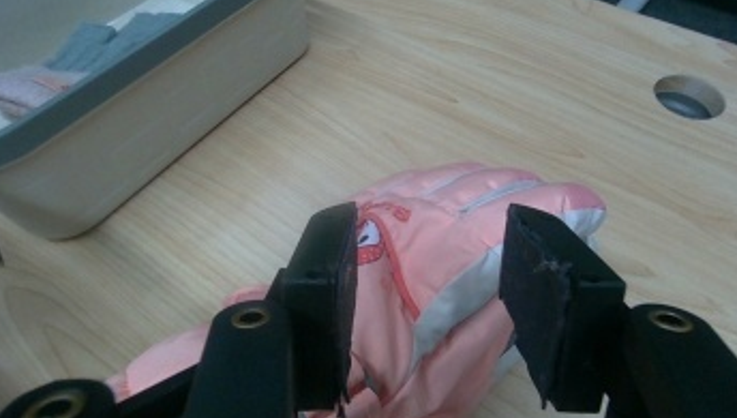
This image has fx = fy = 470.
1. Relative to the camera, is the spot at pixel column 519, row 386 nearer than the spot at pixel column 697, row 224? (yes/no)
Yes
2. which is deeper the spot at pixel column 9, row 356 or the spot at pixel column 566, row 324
The spot at pixel column 9, row 356
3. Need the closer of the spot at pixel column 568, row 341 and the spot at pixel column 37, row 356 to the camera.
The spot at pixel column 568, row 341
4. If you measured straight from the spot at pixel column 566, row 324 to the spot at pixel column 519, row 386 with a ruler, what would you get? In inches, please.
6.9 inches
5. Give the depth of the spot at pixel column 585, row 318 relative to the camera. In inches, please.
2.8 inches
